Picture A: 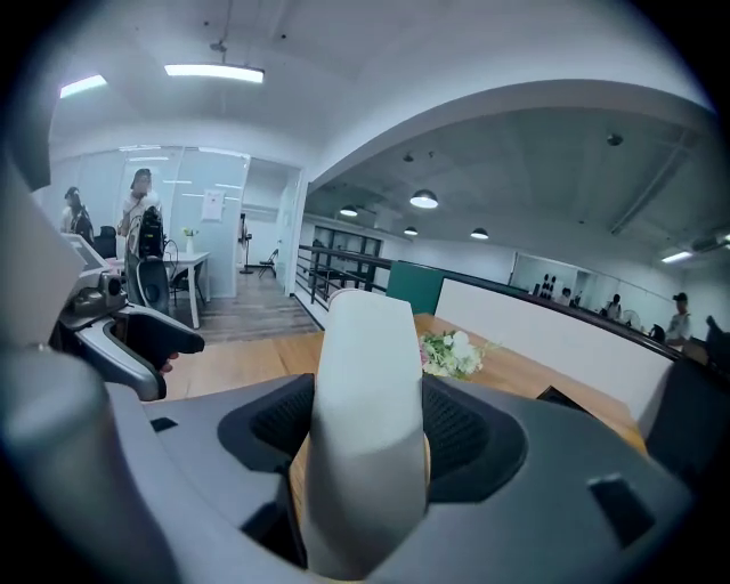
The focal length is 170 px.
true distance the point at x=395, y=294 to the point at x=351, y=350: 1073 millimeters
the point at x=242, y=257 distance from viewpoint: 4116 millimeters
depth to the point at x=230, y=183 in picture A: 2008 millimeters
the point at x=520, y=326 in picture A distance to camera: 538 millimeters
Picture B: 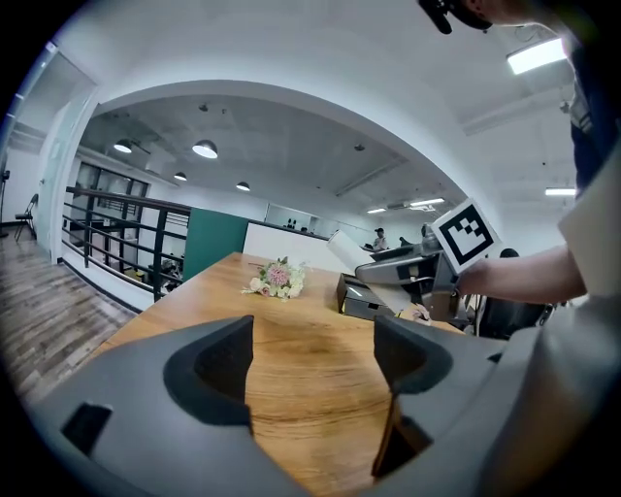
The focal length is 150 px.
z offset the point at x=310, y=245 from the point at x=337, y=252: 756 millimeters
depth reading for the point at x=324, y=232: 5532 millimeters
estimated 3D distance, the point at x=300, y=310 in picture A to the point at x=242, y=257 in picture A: 3141 millimeters
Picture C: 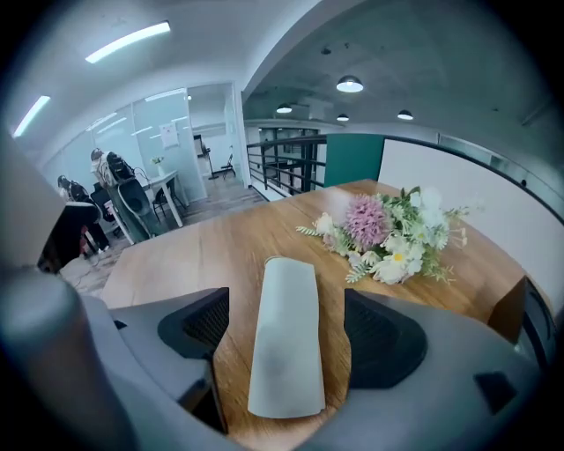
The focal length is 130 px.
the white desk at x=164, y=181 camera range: 1410 millimeters
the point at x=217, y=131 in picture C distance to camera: 3870 millimeters
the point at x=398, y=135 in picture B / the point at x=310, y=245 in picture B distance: 1398 millimeters
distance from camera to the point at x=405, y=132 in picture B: 1141 millimeters
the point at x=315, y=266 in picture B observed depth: 1017 millimeters
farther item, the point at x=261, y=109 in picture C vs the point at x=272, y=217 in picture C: the point at x=261, y=109 in picture C
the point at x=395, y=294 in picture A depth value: 1148 millimeters
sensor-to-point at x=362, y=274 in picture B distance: 202 millimeters
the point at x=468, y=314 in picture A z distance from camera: 713 millimeters
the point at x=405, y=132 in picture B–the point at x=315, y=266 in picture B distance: 1638 millimeters
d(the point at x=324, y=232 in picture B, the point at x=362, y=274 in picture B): 5379 millimeters
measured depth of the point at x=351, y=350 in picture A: 94 millimeters
